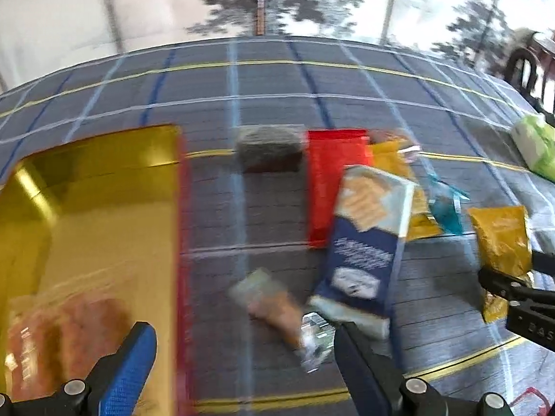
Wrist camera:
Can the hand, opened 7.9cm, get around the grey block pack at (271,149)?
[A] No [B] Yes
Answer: B
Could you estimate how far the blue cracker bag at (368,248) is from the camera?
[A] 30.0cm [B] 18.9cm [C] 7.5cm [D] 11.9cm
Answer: B
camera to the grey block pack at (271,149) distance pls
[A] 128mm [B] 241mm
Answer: B
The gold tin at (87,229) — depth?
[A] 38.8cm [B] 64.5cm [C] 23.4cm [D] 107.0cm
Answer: C
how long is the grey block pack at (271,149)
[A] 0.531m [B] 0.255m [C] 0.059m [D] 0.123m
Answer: C
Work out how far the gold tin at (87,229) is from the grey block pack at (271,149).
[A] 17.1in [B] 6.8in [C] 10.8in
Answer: B
